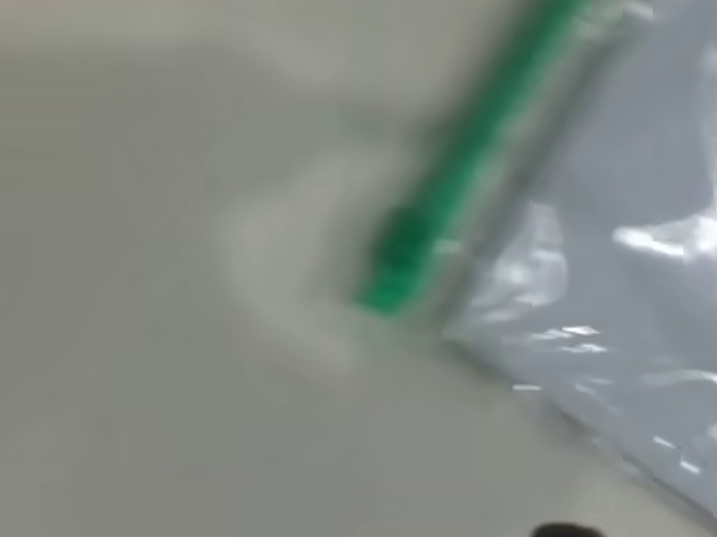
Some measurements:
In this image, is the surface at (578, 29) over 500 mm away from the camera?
No
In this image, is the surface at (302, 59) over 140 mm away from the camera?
Yes
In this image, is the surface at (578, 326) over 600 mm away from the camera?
No
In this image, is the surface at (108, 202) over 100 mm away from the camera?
Yes
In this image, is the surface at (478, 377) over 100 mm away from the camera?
Yes
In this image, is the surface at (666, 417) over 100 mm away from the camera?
Yes
